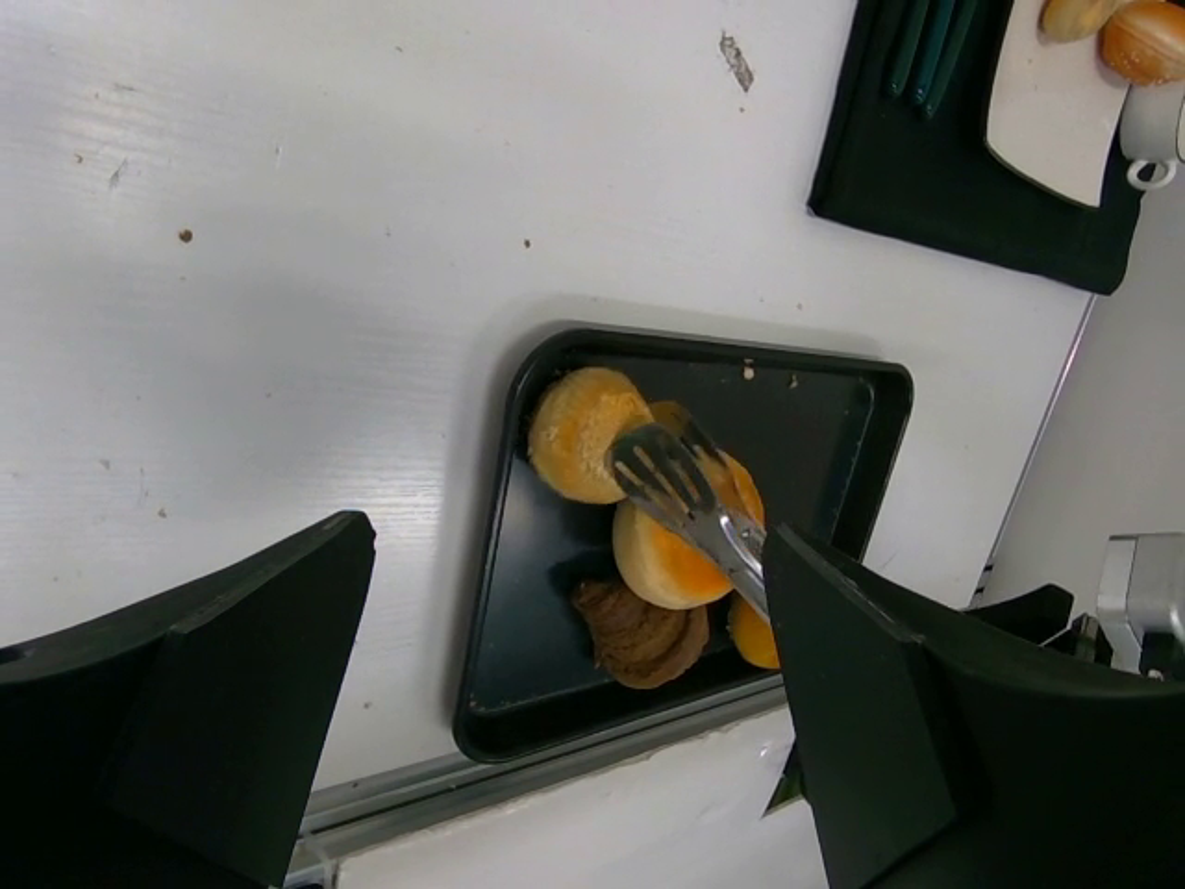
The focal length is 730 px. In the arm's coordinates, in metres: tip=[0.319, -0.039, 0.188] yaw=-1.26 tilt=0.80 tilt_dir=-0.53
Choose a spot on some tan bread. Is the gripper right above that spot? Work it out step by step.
Tan bread: pixel (586, 408)
Where the gripper would land: (305, 357)
Gap right in the picture ~ 0.113 m
Gap up in the picture ~ -0.035 m
Picture right, in the arm's axes = (cos(yaw), sin(yaw)) = (cos(-1.26), sin(-1.26)) = (0.306, -0.952)
Picture up, in the arm's axes = (-sin(yaw), cos(yaw)) = (0.952, 0.306)
Move = gap right * picture right + gap up * picture up = 0.113 * (0.306, -0.952) + (-0.035) * (0.952, 0.306) = (0.001, -0.118) m
Goal = tip + move = (0.319, -0.039) + (0.001, -0.118) = (0.320, -0.157) m
Length of the move = sqrt(0.001**2 + (-0.118)**2) = 0.118 m
Lined up (within 0.02 m)? 0.118 >= 0.02, so no
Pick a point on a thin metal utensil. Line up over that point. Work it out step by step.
Thin metal utensil: pixel (656, 471)
Where the gripper would land: (305, 357)
Gap right in the picture ~ 0.128 m
Gap up in the picture ~ -0.059 m
Picture right, in the arm's axes = (cos(yaw), sin(yaw)) = (cos(-1.26), sin(-1.26)) = (0.306, -0.952)
Picture up, in the arm's axes = (-sin(yaw), cos(yaw)) = (0.952, 0.306)
Move = gap right * picture right + gap up * picture up = 0.128 * (0.306, -0.952) + (-0.059) * (0.952, 0.306) = (-0.017, -0.140) m
Goal = tip + move = (0.319, -0.039) + (-0.017, -0.140) = (0.302, -0.179) m
Length of the move = sqrt((-0.017)**2 + (-0.140)**2) = 0.141 m
Lined up already (within 0.02 m)? 0.141 >= 0.02, so no
